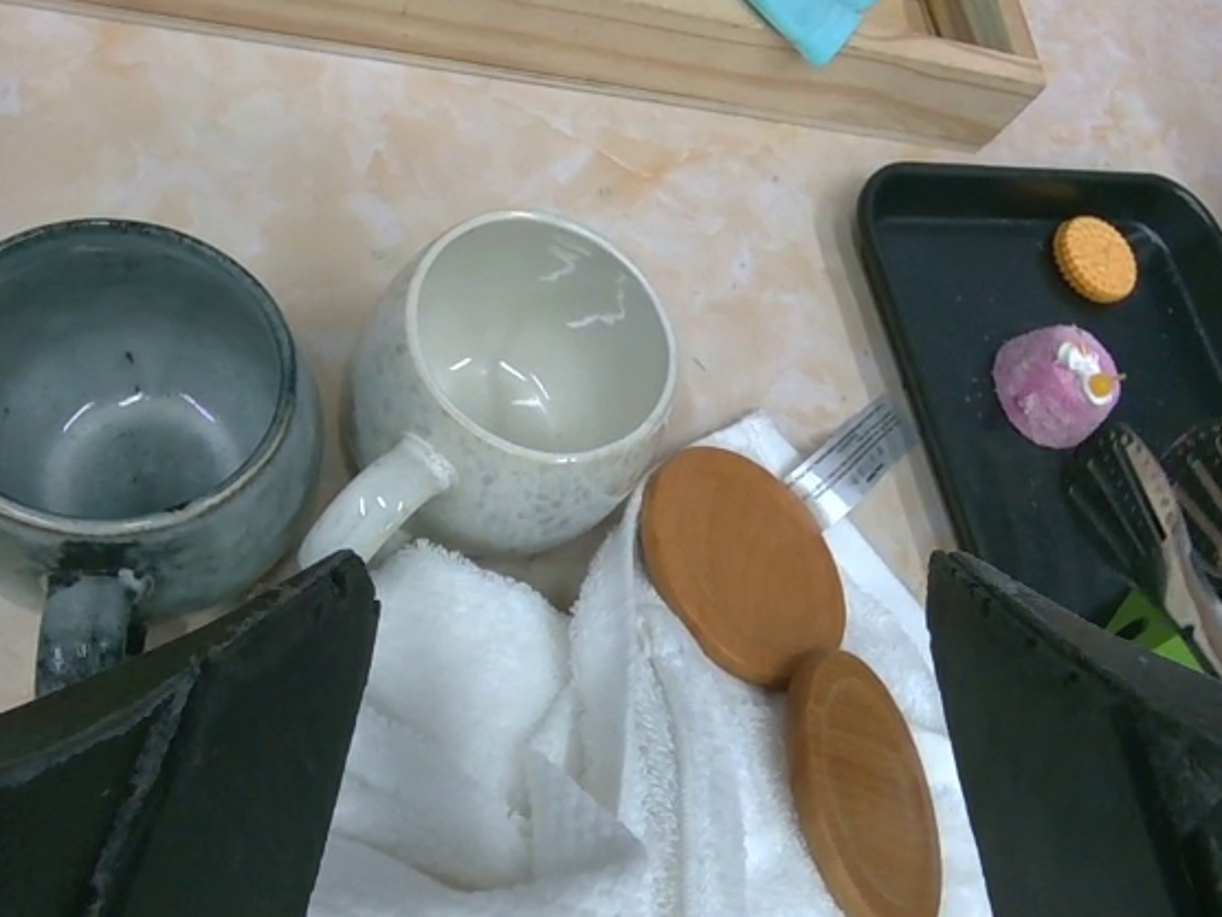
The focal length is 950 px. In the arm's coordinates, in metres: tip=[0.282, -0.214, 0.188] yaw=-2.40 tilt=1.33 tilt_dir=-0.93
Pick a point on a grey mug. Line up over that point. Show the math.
Grey mug: pixel (110, 412)
Spot straight below the gripper: (492, 697)
Offset right in the image ≈ -0.111 m
Offset up in the image ≈ 0.086 m
Image right, in the arm's axes = (cos(yaw), sin(yaw)) = (cos(-2.40), sin(-2.40)) = (-0.737, -0.675)
Image up, in the arm's axes = (-sin(yaw), cos(yaw)) = (0.675, -0.737)
Move = offset right · image right + offset up · image up = -0.111 · (-0.737, -0.675) + 0.086 · (0.675, -0.737) = (0.140, 0.012) m
Goal = tip + move = (0.282, -0.214) + (0.140, 0.012) = (0.422, -0.202) m
Length of the move = √(0.140² + 0.012²) = 0.141 m
Already lined up (within 0.02 m)? 0.141 ≥ 0.02, so no
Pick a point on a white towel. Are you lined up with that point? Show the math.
White towel: pixel (656, 889)
Spot straight below the gripper: (492, 697)
Offset right in the image ≈ 0.037 m
Offset up in the image ≈ -0.045 m
Image right, in the arm's axes = (cos(yaw), sin(yaw)) = (cos(-2.40), sin(-2.40)) = (-0.737, -0.675)
Image up, in the arm's axes = (-sin(yaw), cos(yaw)) = (0.675, -0.737)
Move = offset right · image right + offset up · image up = 0.037 · (-0.737, -0.675) + (-0.045) · (0.675, -0.737) = (-0.058, 0.008) m
Goal = tip + move = (0.282, -0.214) + (-0.058, 0.008) = (0.224, -0.206) m
Length of the move = √((-0.058)² + 0.008²) = 0.059 m
Lined up (within 0.02 m)? 0.059 ≥ 0.02, so no
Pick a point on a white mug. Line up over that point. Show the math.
White mug: pixel (513, 372)
Spot straight below the gripper: (492, 697)
Offset right in the image ≈ 0.010 m
Offset up in the image ≈ 0.122 m
Image right, in the arm's axes = (cos(yaw), sin(yaw)) = (cos(-2.40), sin(-2.40)) = (-0.737, -0.675)
Image up, in the arm's axes = (-sin(yaw), cos(yaw)) = (0.675, -0.737)
Move = offset right · image right + offset up · image up = 0.010 · (-0.737, -0.675) + 0.122 · (0.675, -0.737) = (0.075, -0.097) m
Goal = tip + move = (0.282, -0.214) + (0.075, -0.097) = (0.357, -0.311) m
Length of the move = √(0.075² + (-0.097)²) = 0.123 m
Already lined up (within 0.02 m)? 0.123 ≥ 0.02, so no
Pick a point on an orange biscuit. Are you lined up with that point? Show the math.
Orange biscuit: pixel (1095, 258)
Spot straight below the gripper: (492, 697)
Offset right in the image ≈ 0.303 m
Offset up in the image ≈ 0.247 m
Image right, in the arm's axes = (cos(yaw), sin(yaw)) = (cos(-2.40), sin(-2.40)) = (-0.737, -0.675)
Image up, in the arm's axes = (-sin(yaw), cos(yaw)) = (0.675, -0.737)
Move = offset right · image right + offset up · image up = 0.303 · (-0.737, -0.675) + 0.247 · (0.675, -0.737) = (-0.057, -0.387) m
Goal = tip + move = (0.282, -0.214) + (-0.057, -0.387) = (0.225, -0.601) m
Length of the move = √((-0.057)² + (-0.387)²) = 0.391 m
Lined up (within 0.02 m)? 0.391 ≥ 0.02, so no
